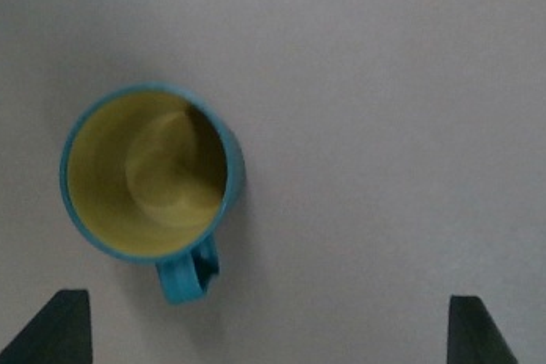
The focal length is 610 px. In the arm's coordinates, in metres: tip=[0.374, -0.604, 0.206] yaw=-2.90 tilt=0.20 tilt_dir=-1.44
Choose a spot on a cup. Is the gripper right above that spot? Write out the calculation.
Cup: at (149, 171)
Where the gripper would land: (286, 237)
Offset right in the image ≈ -0.085 m
Offset up in the image ≈ 0.043 m
Image right, in the arm's axes = (cos(yaw), sin(yaw)) = (cos(-2.90), sin(-2.90)) = (-0.971, -0.239)
Image up, in the arm's axes = (-sin(yaw), cos(yaw)) = (0.239, -0.971)
Move = offset right · image right + offset up · image up = -0.085 · (-0.971, -0.239) + 0.043 · (0.239, -0.971) = (0.093, -0.021) m
Target = tip + move = (0.374, -0.604) + (0.093, -0.021) = (0.467, -0.625) m
Length of the move = √(0.093² + (-0.021)²) = 0.095 m
Lined up (within 0.02 m)? 0.095 ≥ 0.02, so no
